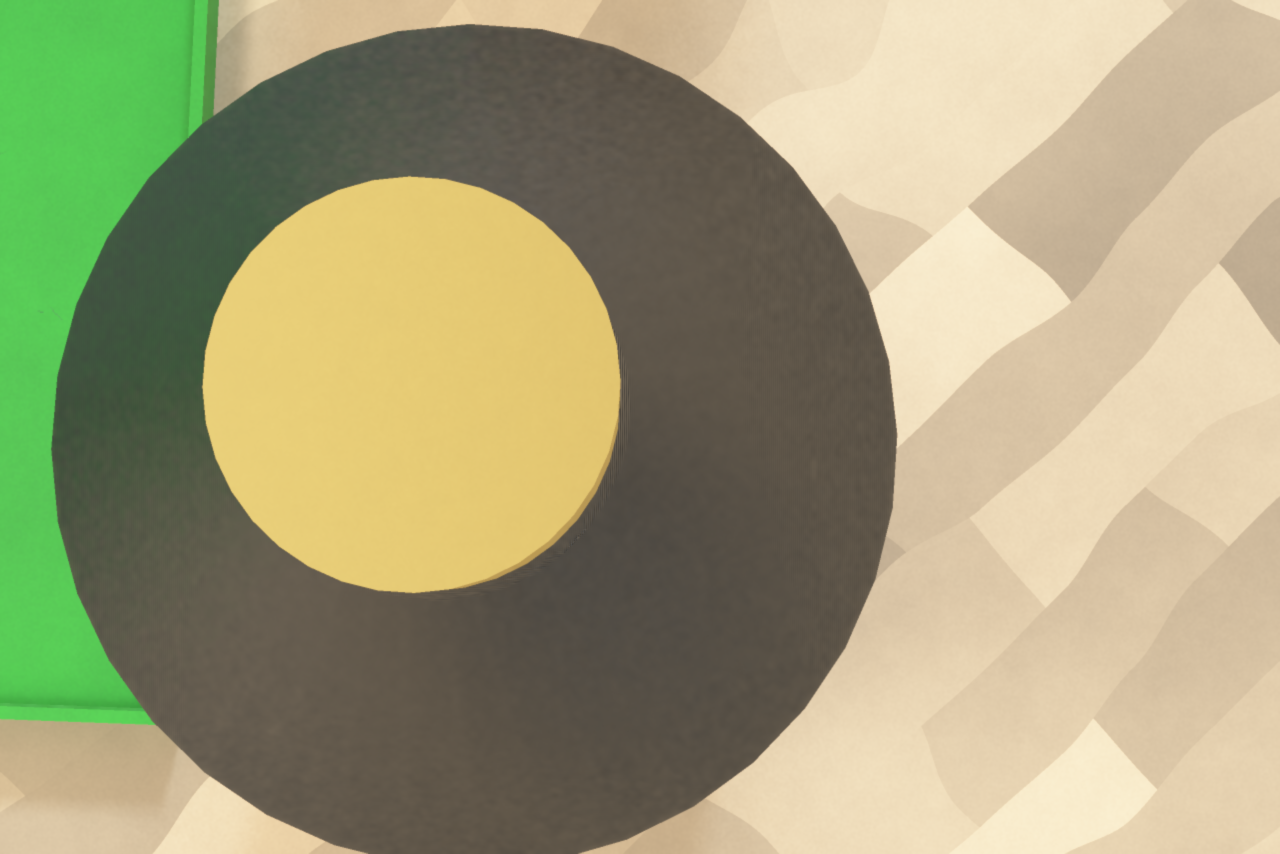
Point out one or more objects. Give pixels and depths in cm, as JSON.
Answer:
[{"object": "bottle", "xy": [474, 444], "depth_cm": 17.5}]

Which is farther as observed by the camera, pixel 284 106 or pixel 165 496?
pixel 284 106

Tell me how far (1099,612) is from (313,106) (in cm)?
28.4

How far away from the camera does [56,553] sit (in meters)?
0.48

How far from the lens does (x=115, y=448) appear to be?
0.23 meters

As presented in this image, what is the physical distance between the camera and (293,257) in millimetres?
175

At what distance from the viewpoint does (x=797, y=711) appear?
251 millimetres

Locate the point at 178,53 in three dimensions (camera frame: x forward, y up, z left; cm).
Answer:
(48.7, 7.5, 9.2)

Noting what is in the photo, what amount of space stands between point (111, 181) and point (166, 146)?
1.3cm

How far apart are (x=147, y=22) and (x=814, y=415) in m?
0.29

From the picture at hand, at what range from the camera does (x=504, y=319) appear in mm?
175

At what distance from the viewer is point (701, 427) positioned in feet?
0.70

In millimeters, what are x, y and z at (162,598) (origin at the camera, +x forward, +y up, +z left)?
(231, -16, 45)

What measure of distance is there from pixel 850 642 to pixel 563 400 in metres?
0.32

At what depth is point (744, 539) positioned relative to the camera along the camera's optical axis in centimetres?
22.4

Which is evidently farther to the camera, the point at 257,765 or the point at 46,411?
the point at 46,411

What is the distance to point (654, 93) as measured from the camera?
0.25m
